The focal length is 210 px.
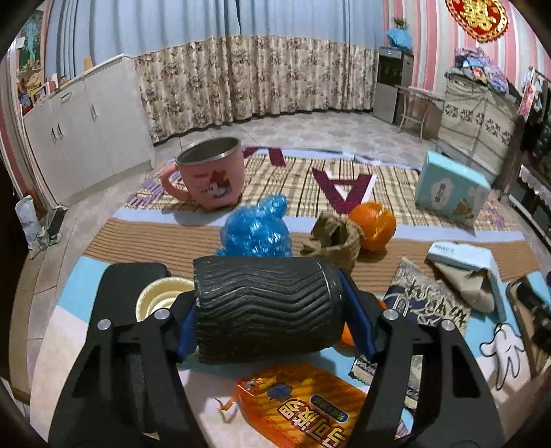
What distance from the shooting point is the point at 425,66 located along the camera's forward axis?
1.569 meters

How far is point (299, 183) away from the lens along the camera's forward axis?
11.44 inches

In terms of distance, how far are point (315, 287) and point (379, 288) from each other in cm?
10.8

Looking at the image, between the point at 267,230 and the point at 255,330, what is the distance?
97mm

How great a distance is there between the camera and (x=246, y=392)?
0.284 feet

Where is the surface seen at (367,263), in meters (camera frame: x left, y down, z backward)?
(-0.088, 0.042, -0.187)

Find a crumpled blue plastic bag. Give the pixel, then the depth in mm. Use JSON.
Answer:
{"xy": [256, 229], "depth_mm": 168}

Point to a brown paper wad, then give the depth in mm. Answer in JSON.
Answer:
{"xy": [335, 239], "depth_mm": 169}

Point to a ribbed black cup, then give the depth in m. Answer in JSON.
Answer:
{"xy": [265, 306], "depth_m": 0.083}

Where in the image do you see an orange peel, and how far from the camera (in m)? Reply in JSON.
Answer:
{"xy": [373, 224], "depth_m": 0.176}

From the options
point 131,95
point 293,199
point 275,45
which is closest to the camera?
point 293,199

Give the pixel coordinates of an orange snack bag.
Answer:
[303, 410]

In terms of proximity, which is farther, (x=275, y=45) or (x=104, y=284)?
(x=275, y=45)

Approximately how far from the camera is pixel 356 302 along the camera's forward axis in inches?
3.26

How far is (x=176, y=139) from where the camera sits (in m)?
1.840

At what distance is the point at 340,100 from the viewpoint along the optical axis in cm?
230.7

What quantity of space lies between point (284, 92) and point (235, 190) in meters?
2.277

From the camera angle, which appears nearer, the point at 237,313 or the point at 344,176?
the point at 237,313

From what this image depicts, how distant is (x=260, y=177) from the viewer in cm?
30.0

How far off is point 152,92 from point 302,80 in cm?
158.9

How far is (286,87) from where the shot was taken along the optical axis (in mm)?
2017

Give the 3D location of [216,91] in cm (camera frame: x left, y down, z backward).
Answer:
(56.7, -123.6, -174.5)
